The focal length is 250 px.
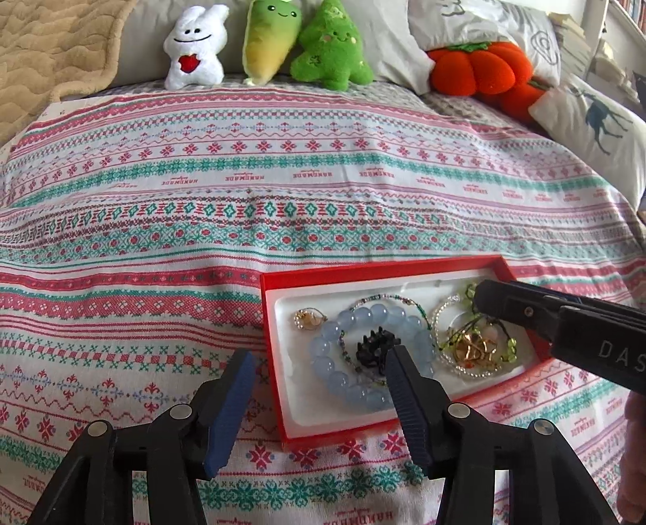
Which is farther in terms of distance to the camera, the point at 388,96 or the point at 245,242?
the point at 388,96

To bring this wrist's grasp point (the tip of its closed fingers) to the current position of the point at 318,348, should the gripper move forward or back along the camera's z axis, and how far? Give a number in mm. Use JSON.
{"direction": "forward", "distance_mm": 26}

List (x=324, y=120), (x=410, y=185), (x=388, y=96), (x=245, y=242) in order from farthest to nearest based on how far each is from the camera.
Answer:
(x=388, y=96)
(x=324, y=120)
(x=410, y=185)
(x=245, y=242)

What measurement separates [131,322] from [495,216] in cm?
39.4

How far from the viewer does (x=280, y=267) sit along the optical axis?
0.225 m

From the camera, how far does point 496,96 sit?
59.9 cm

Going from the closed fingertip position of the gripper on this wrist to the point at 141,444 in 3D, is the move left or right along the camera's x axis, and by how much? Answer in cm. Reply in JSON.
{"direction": "left", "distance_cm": 4.8}

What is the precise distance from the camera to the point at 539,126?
21.78 inches

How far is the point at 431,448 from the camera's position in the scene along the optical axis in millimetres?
62

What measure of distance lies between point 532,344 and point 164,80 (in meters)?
0.732

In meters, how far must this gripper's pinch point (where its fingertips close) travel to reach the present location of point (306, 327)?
0.037

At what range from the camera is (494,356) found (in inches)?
6.45

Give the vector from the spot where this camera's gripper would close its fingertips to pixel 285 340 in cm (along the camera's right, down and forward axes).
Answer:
(-2.0, 0.3, 2.7)

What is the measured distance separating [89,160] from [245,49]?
34.0cm

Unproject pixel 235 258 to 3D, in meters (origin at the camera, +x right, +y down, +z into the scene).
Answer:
(-0.065, -0.010, 0.214)

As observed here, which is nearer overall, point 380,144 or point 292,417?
point 292,417

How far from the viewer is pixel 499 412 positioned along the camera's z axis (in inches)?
6.67

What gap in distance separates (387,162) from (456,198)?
95 millimetres

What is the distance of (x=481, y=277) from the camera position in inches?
7.83

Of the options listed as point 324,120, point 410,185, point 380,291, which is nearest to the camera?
point 380,291

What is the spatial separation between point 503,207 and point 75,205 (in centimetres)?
51.7

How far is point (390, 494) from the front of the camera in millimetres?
135

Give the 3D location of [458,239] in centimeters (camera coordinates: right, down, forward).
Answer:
(13.3, -3.1, 26.6)

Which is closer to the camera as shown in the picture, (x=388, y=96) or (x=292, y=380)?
(x=292, y=380)

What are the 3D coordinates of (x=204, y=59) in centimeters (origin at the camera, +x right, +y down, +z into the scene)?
(-21.8, -39.1, 40.8)

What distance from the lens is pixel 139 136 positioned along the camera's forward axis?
295 millimetres

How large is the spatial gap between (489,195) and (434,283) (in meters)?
0.234
